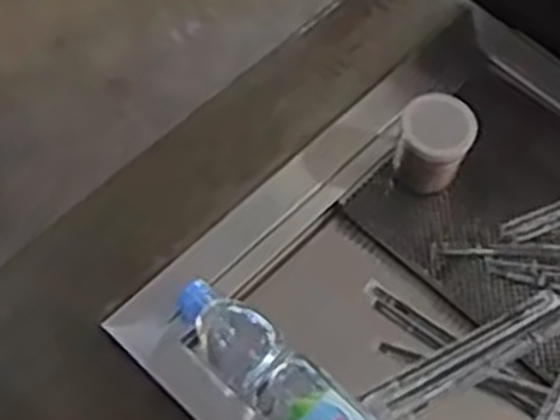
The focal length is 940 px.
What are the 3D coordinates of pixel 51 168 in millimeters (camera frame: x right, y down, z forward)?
(-521, -95, 2130)

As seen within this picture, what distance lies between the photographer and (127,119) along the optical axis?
2.17 metres

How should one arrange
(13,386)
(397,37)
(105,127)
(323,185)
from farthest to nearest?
(105,127) → (397,37) → (323,185) → (13,386)

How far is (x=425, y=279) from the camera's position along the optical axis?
0.91 meters

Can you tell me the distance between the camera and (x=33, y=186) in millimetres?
2111

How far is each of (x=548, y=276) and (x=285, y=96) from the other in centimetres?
32.1

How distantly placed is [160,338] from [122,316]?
0.140 feet

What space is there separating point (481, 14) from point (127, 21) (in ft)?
4.52

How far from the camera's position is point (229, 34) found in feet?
7.25

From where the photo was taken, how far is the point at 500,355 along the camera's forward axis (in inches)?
33.88

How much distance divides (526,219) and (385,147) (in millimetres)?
156

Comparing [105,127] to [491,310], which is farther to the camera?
[105,127]

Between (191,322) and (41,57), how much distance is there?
1.53 metres

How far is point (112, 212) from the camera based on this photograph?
0.91 metres

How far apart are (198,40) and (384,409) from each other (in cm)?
151.2

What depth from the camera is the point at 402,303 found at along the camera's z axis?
2.966ft

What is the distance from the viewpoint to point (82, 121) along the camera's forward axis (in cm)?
216.7

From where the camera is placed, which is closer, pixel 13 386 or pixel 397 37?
pixel 13 386

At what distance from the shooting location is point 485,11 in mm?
1040

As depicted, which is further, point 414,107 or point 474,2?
point 474,2

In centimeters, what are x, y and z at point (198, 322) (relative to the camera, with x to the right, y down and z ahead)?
(-7.3, 10.0, 83.7)

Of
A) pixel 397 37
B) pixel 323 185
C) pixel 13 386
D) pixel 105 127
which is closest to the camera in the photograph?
pixel 13 386

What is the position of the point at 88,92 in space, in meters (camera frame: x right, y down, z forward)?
(-0.449, -0.276, 2.196)
